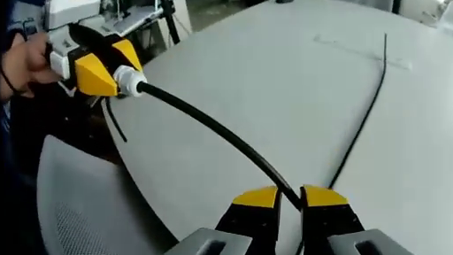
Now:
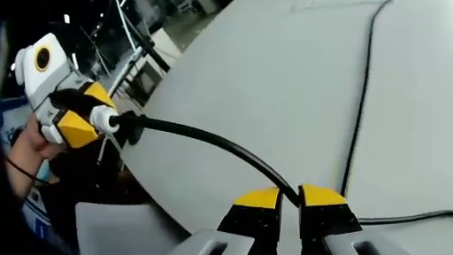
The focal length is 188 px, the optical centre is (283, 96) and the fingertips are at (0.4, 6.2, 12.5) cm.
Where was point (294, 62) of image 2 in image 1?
[302, 90]
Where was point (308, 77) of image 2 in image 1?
[310, 109]
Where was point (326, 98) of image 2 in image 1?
[322, 132]
